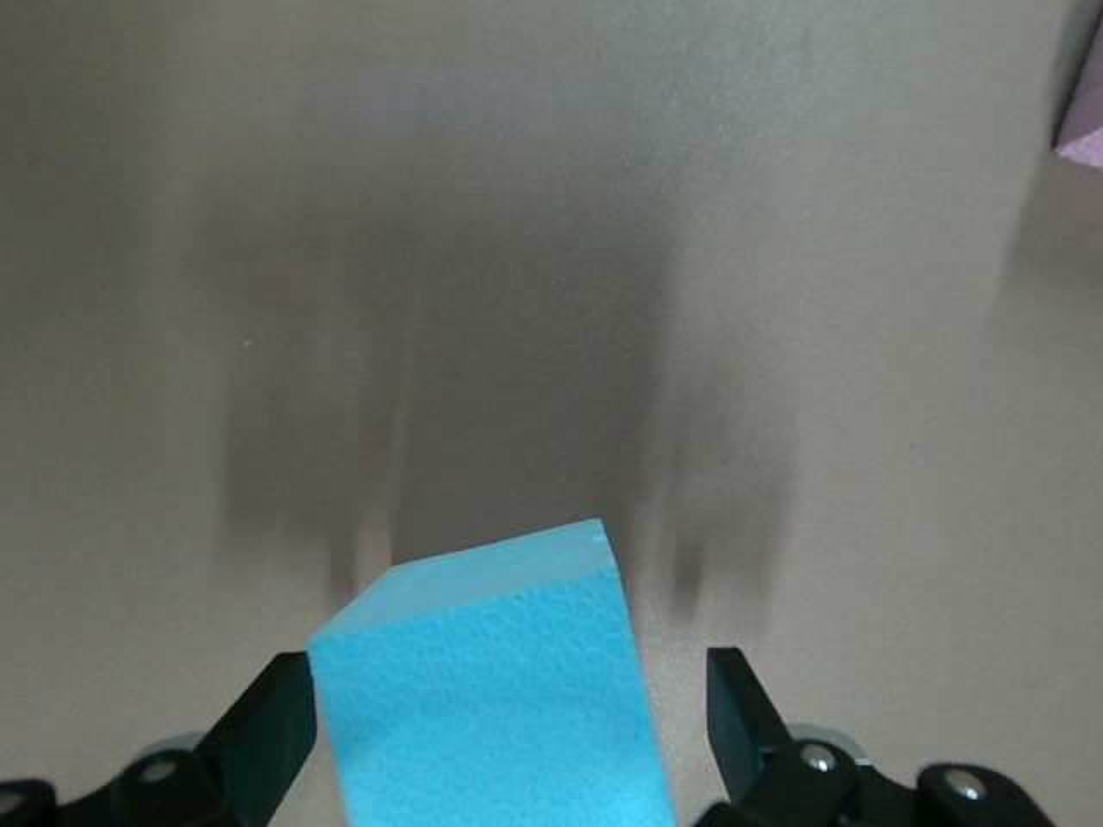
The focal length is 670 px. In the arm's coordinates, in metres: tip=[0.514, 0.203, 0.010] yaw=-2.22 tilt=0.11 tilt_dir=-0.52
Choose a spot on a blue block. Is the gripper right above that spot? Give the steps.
Blue block: at (479, 681)
Going straight down, the gripper lands at: (511, 658)
Gap right in the picture: about -0.002 m
Gap up in the picture: about 0.014 m, after correcting for the viewing angle (in raw pixels, the point is below the landing spot)
Picture right, in the arm's axes = (cos(yaw), sin(yaw)) = (cos(-2.22), sin(-2.22)) = (-0.605, -0.797)
Picture up, in the arm's axes = (-sin(yaw), cos(yaw)) = (0.797, -0.605)
Move = gap right * picture right + gap up * picture up = -0.002 * (-0.605, -0.797) + 0.014 * (0.797, -0.605) = (0.012, -0.007) m
New position = tip + move = (0.514, 0.203) + (0.012, -0.007) = (0.526, 0.196) m
Distance to move = sqrt(0.012^2 + (-0.007)^2) = 0.014 m
Lined up (within 0.02 m)? 0.014 < 0.02, so yes
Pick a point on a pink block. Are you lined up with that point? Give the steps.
Pink block: at (1074, 147)
Going straight down, the gripper lands at: (511, 658)
Gap right in the picture: about 0.150 m
Gap up in the picture: about 0.130 m
Picture right, in the arm's axes = (cos(yaw), sin(yaw)) = (cos(-2.22), sin(-2.22)) = (-0.605, -0.797)
Picture up, in the arm's axes = (-sin(yaw), cos(yaw)) = (0.797, -0.605)
Move = gap right * picture right + gap up * picture up = 0.150 * (-0.605, -0.797) + 0.130 * (0.797, -0.605) = (0.013, -0.198) m
New position = tip + move = (0.514, 0.203) + (0.013, -0.198) = (0.527, 0.005) m
Distance to move = sqrt(0.013^2 + (-0.198)^2) = 0.198 m
Lined up (within 0.02 m)? 0.198 >= 0.02, so no
